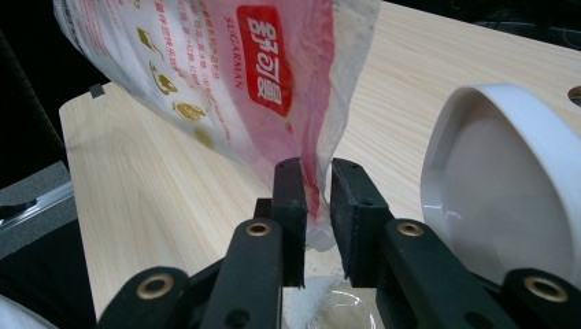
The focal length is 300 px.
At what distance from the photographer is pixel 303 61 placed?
91mm

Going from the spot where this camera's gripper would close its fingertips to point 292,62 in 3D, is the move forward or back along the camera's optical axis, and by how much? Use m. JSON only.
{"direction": "back", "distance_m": 0.018}

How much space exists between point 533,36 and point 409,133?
5.524 feet

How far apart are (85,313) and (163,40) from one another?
1.131ft

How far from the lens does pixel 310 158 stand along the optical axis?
0.105 meters

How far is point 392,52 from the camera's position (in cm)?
44.1

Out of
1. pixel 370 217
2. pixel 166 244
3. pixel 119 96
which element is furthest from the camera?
pixel 119 96

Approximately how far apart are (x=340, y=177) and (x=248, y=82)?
0.063m

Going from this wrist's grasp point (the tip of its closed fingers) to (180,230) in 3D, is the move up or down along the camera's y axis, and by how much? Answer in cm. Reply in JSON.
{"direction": "down", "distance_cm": 5.9}

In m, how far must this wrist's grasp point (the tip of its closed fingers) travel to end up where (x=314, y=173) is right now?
0.008

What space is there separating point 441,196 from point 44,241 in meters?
0.508

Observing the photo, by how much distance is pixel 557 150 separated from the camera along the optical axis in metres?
0.068

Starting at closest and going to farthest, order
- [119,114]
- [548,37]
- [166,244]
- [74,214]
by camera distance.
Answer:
[166,244] < [119,114] < [74,214] < [548,37]

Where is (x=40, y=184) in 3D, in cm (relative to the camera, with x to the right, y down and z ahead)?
(-110.5, 8.9, 130.8)

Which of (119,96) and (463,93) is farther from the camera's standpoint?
(119,96)

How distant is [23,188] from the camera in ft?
4.288

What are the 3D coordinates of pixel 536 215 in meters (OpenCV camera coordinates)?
(0.069, 0.015, 0.083)

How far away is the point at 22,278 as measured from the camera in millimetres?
356

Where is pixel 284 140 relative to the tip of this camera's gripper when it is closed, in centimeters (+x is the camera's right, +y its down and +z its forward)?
(-1.1, -1.7, 2.2)

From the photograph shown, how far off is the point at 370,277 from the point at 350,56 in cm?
6.0

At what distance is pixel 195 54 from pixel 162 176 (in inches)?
9.31

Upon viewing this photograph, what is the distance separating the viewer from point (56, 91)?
39.78 inches

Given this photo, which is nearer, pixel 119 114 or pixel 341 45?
pixel 341 45

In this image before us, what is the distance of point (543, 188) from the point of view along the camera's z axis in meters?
0.080

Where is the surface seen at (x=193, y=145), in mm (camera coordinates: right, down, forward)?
(-121, -23, 374)

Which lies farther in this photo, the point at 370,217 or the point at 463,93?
the point at 463,93

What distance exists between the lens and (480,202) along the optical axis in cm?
11.0
